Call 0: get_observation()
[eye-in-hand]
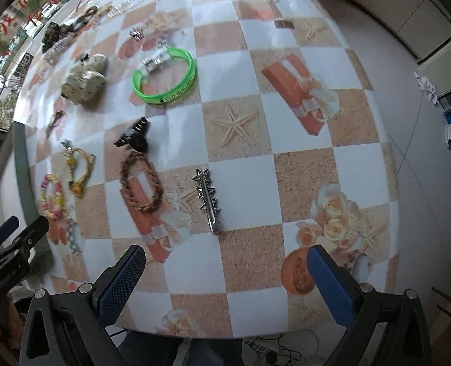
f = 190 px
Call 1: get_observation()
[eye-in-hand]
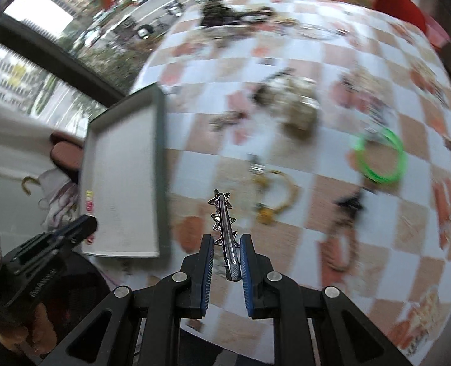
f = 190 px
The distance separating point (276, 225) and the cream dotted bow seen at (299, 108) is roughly 5.6 inches.
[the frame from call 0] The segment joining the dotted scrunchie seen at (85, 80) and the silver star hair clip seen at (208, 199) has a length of 8.9 inches.
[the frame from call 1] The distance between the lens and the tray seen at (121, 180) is 12.2 inches.
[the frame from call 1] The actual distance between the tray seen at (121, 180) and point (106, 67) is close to 158.6 inches.
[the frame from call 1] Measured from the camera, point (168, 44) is 14.9 inches away.
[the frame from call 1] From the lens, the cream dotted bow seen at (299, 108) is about 7.8 inches away.
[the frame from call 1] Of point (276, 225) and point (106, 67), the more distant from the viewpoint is point (106, 67).
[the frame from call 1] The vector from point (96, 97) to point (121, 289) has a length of 34.1 inches.
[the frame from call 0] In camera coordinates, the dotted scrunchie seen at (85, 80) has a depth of 6.8 inches.
